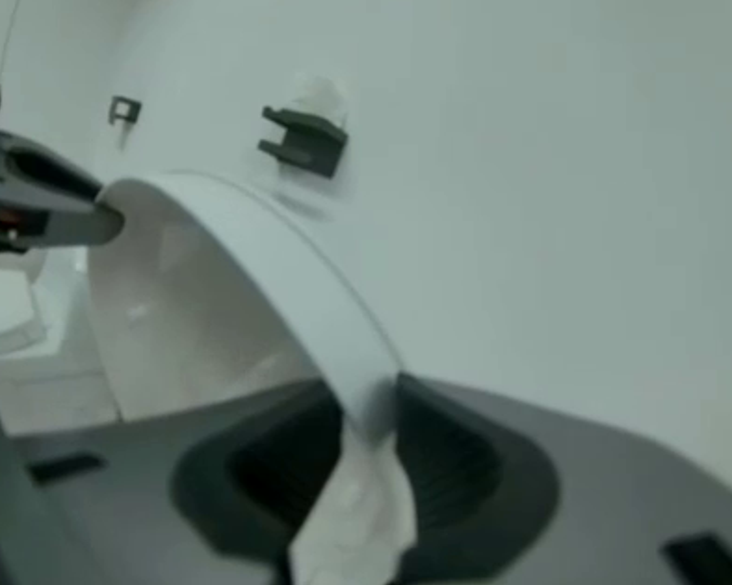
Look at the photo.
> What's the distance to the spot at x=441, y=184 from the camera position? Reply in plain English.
The depth is 453 millimetres.
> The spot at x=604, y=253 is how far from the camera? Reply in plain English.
Roughly 365 millimetres from the viewpoint.
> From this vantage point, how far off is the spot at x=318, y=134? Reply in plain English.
491 millimetres or so.
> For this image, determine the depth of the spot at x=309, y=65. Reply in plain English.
The depth is 520 millimetres.
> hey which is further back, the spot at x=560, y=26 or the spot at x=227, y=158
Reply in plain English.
The spot at x=227, y=158 is further away.
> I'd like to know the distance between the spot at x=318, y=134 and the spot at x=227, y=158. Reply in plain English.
Looks like 333 millimetres.
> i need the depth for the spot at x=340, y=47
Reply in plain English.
482 millimetres, roughly.
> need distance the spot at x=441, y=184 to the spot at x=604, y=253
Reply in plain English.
298 millimetres or so.
